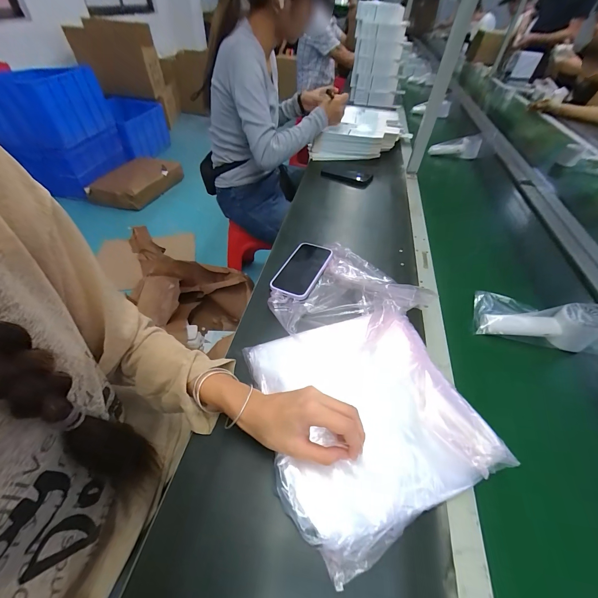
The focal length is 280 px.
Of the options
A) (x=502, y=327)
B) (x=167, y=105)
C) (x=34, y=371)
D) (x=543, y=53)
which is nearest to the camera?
(x=34, y=371)

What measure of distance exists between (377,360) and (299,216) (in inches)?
17.57

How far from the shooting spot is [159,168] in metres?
2.012

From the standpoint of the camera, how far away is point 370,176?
0.829 meters

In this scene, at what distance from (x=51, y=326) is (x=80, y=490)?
19.7cm

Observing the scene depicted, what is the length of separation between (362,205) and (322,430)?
575mm

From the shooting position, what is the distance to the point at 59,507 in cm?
27.6

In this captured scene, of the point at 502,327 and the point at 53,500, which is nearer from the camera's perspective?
the point at 53,500

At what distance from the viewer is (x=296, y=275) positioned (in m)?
0.535

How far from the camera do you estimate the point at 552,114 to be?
1348 millimetres

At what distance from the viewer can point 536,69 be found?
1.833m

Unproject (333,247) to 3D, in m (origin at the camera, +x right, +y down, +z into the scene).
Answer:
(0.073, -0.109, 0.589)

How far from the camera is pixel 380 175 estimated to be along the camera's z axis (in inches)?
34.06

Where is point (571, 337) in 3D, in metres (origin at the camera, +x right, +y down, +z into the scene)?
(0.416, 0.058, 0.426)

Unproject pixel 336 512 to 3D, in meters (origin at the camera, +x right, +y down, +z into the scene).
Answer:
(0.037, 0.214, 0.280)

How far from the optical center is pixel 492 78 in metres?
2.068

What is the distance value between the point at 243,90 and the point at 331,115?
0.279 m

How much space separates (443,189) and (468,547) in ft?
3.687

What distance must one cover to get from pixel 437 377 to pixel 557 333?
0.235 m

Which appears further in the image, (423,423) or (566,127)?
(566,127)

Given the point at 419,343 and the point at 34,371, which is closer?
the point at 34,371

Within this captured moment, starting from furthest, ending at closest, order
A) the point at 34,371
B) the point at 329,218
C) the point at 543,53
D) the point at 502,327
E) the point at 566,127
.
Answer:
the point at 543,53 > the point at 566,127 > the point at 329,218 > the point at 502,327 > the point at 34,371

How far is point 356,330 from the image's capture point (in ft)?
1.436
